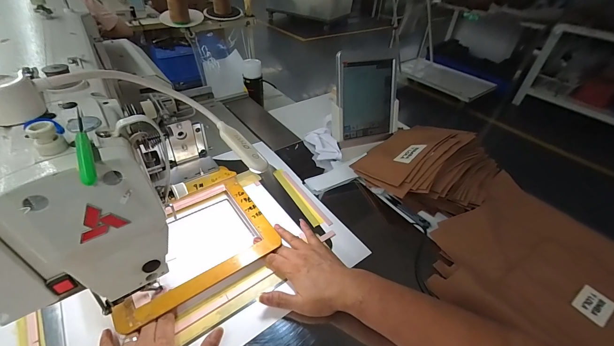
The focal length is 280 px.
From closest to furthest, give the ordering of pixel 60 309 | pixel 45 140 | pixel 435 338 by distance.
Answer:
pixel 45 140, pixel 435 338, pixel 60 309

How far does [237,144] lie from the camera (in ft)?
1.213

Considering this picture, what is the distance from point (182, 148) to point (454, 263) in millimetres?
528

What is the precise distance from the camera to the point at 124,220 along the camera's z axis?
251mm

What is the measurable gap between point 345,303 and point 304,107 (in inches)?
23.42

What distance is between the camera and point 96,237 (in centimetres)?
24.3

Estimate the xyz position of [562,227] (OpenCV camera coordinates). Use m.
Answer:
(0.505, 0.107, 0.552)

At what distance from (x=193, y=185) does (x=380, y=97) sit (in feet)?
1.467

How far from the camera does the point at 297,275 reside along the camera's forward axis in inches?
15.86

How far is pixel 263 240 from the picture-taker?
17.84 inches

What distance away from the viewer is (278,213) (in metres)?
0.526

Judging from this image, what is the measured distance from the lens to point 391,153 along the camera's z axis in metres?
0.600

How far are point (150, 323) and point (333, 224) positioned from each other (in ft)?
1.005

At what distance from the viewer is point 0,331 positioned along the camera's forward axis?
1.142ft

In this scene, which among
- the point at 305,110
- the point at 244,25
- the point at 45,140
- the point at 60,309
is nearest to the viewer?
the point at 45,140

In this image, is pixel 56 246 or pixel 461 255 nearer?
pixel 56 246

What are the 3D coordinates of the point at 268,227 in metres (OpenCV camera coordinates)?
(-0.065, 0.092, 0.468)

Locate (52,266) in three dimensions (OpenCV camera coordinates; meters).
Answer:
(-0.218, 0.080, 0.239)

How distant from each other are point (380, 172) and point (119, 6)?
1.984 meters

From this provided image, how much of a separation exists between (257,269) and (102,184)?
26.6 cm

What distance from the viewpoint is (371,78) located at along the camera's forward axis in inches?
24.73

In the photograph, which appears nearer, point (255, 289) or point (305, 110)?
point (255, 289)

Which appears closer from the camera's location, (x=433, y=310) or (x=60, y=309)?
(x=433, y=310)
